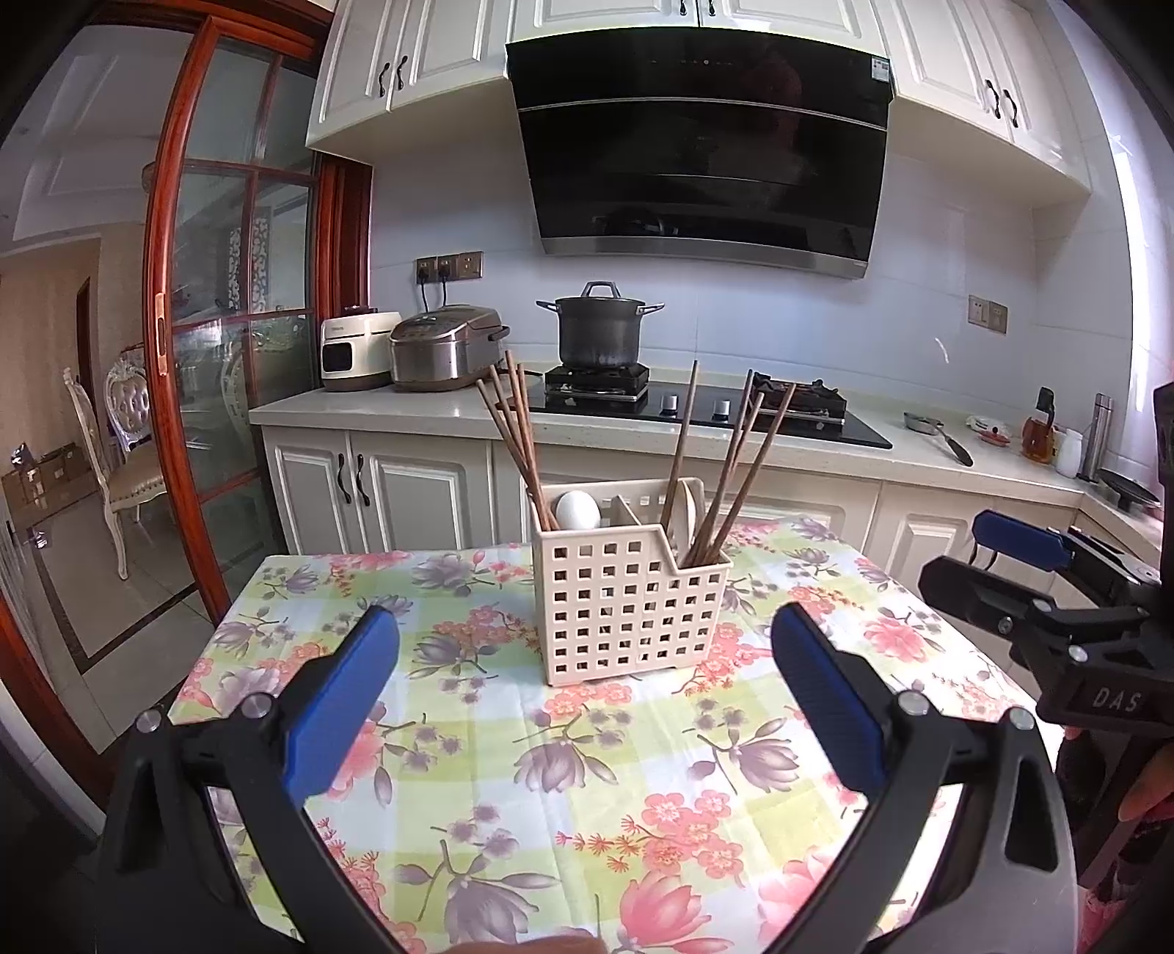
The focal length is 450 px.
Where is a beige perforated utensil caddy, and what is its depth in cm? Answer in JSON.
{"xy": [624, 610], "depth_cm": 32.8}
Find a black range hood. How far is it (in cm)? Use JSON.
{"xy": [705, 147], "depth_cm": 82.9}
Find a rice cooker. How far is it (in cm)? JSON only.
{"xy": [445, 349], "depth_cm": 105.4}
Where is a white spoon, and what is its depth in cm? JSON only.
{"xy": [578, 511], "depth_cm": 35.2}
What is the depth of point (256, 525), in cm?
123.5
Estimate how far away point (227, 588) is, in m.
1.098
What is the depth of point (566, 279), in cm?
126.0
